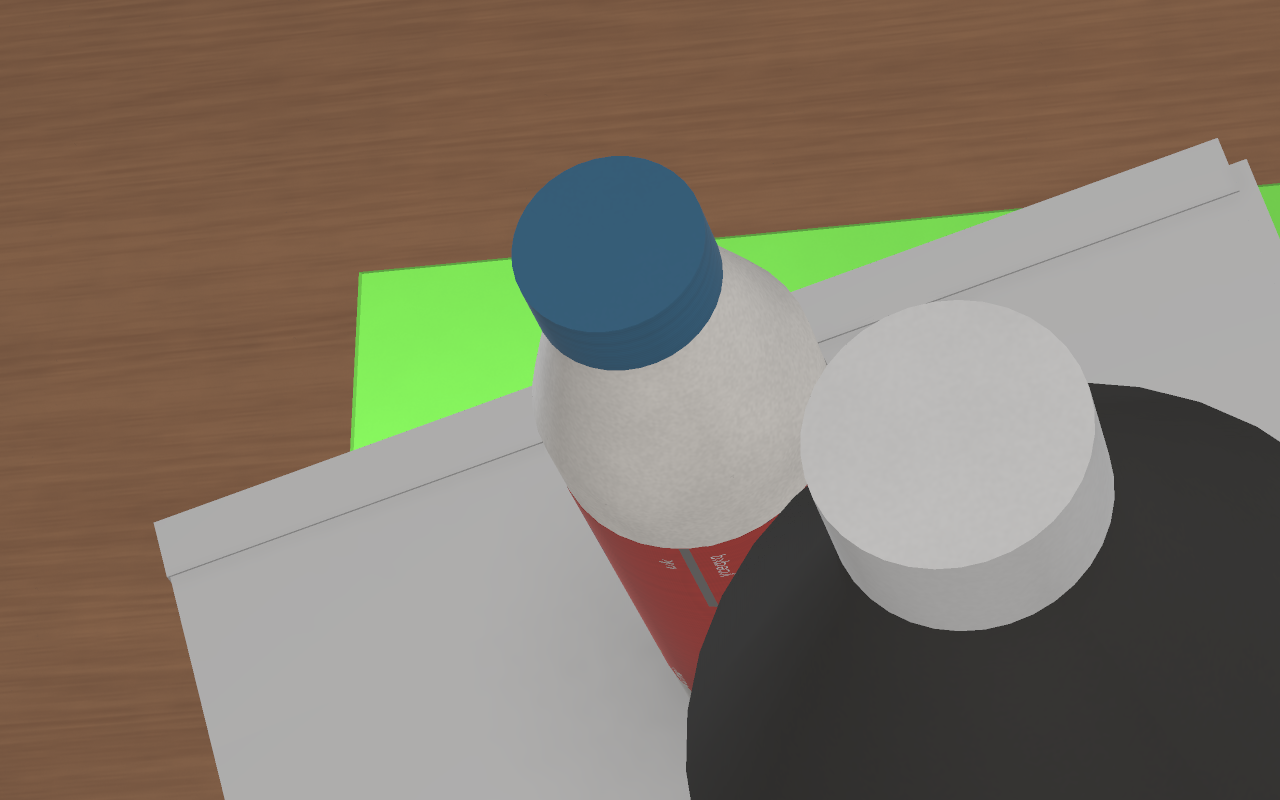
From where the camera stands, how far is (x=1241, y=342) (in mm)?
760

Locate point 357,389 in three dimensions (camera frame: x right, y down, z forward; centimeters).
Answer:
(-10.5, -0.4, 154.5)

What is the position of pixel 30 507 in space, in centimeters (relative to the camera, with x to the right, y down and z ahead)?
(-36.2, 6.4, 246.1)

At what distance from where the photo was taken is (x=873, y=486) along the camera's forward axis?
0.416 m

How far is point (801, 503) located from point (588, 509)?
186 mm

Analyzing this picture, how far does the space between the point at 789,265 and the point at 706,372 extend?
0.893m

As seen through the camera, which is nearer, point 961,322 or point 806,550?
point 961,322

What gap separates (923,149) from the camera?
7.976ft

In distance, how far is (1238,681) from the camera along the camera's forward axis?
17.61 inches

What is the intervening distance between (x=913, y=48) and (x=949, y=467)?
2.063 metres

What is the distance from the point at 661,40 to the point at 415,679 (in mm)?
1759

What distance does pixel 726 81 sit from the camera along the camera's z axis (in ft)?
8.143

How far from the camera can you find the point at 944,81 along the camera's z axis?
2448 millimetres

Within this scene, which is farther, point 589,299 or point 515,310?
point 515,310

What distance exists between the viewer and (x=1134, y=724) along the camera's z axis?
1.442 feet

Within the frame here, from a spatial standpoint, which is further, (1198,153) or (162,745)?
(162,745)

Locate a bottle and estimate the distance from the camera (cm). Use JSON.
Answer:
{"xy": [662, 385], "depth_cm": 63.5}

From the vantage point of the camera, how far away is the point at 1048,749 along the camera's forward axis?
0.438m
